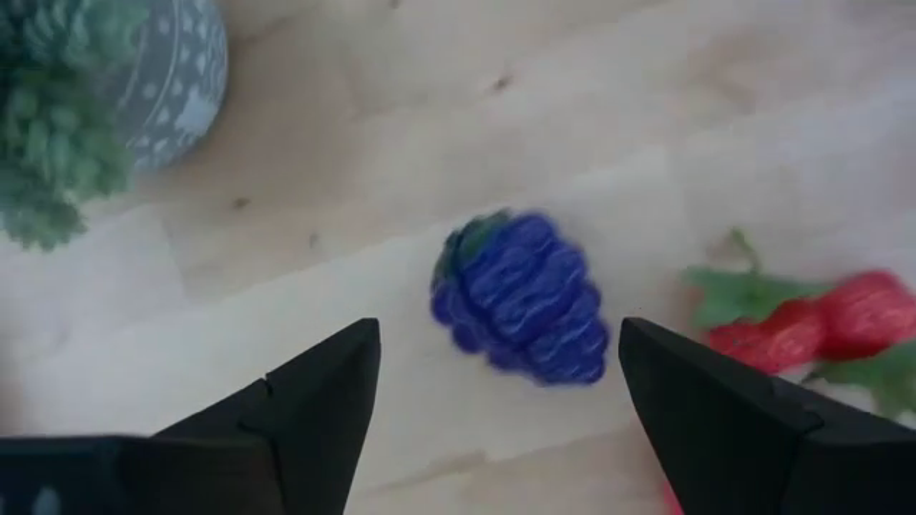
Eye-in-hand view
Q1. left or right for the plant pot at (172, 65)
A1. left

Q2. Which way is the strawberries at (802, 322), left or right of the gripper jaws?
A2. right

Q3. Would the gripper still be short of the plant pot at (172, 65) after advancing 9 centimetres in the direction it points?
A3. no

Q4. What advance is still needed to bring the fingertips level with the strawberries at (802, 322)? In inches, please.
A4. 0.9 inches

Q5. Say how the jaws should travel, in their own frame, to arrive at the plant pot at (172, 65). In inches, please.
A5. 3.8 inches left, 2.5 inches up and 2.1 inches forward

